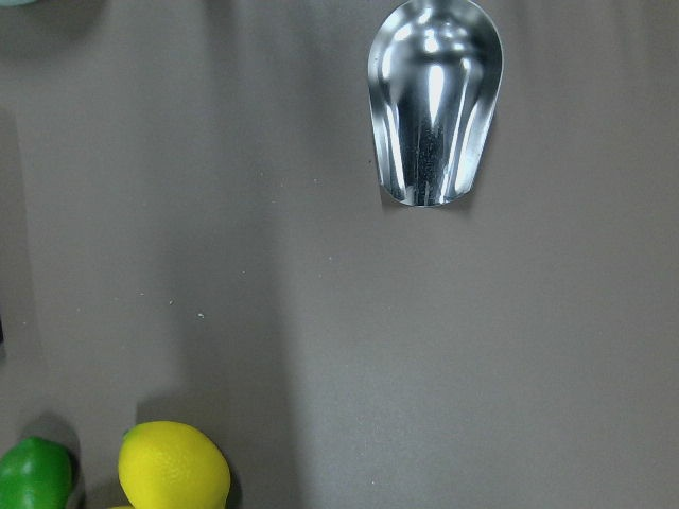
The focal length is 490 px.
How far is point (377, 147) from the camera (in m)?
0.378
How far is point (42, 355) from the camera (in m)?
0.406
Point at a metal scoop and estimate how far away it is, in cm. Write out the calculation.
Pixel: (435, 66)
Edge pixels: (370, 102), (495, 102)
Apparent span = 495 - 370 = 125 px
Real span ≈ 9.2 cm
Depth = focal length · real span / apparent span = 490 · 9.2 / 125 = 36.1 cm
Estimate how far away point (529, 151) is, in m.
0.383
